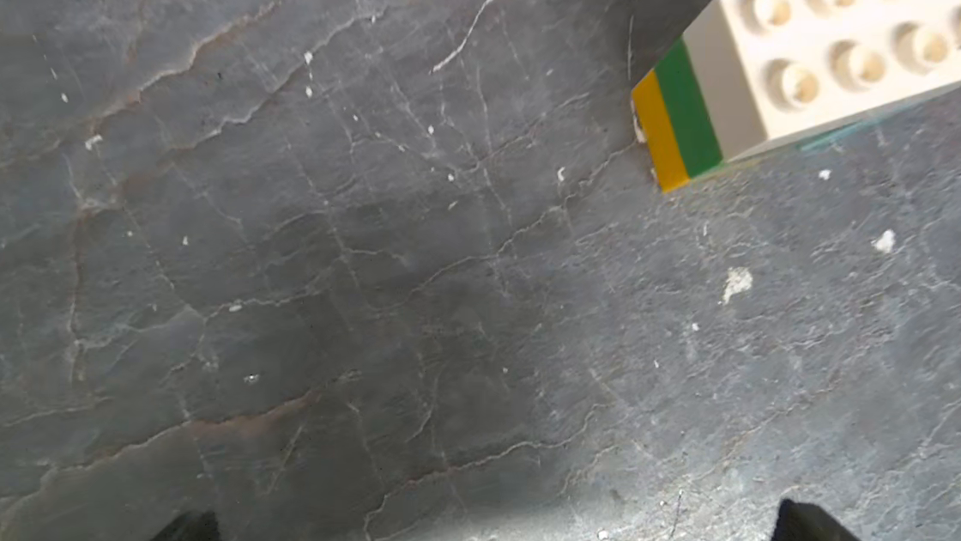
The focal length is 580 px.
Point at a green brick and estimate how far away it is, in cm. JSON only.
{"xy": [679, 89], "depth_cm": 14.8}
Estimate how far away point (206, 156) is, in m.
0.164
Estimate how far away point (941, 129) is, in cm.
19.0
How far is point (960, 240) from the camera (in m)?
0.185
